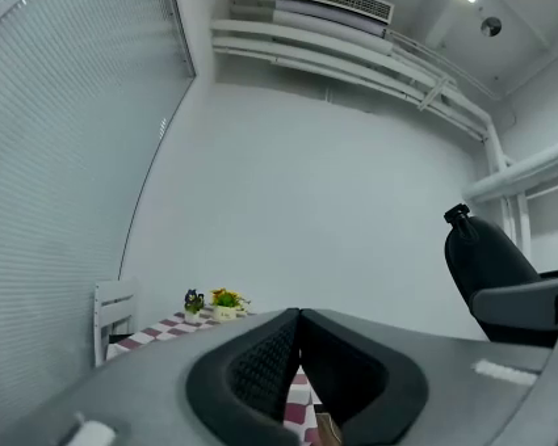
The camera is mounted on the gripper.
Prompt: what is distance of the spot at (x=321, y=186) to the camera
Measure in metres. Answer in JSON.
Response: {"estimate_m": 1.48}

Prompt: Is the spot at (x=391, y=245) further back in the scene than the spot at (x=138, y=240)? Answer in JSON.
Response: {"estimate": true}

Prompt: What depth would a depth sensor at the camera report for the spot at (x=219, y=54)? Measure in metres. Answer in JSON.
Response: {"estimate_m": 1.49}

Prompt: Camera distance of the spot at (x=395, y=76)? Measure in metres. Answer in JSON.
Response: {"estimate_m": 1.37}

Prompt: How far does the spot at (x=450, y=85) lie from the point of view of this shot? Measure in metres. Answer in JSON.
Response: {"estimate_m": 1.22}

